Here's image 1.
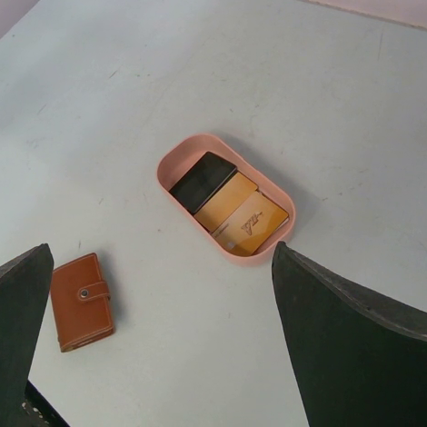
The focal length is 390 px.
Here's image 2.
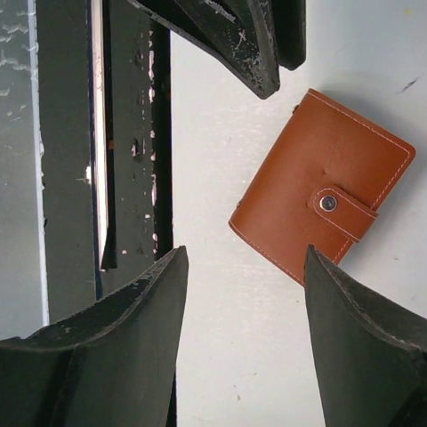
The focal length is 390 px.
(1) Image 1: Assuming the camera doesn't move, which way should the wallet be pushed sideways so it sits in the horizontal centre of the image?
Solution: right
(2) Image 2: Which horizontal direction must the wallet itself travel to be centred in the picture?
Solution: left
